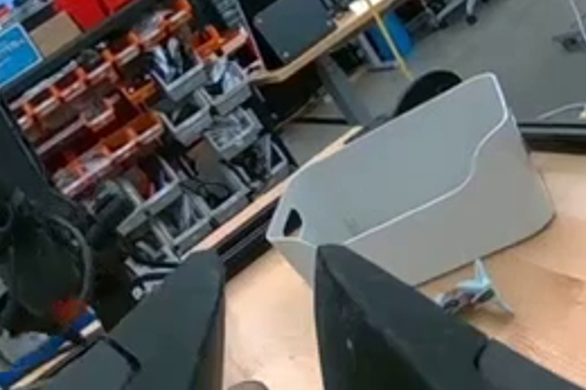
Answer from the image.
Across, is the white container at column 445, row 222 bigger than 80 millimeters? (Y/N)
Y
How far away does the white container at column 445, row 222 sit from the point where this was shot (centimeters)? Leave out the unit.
49
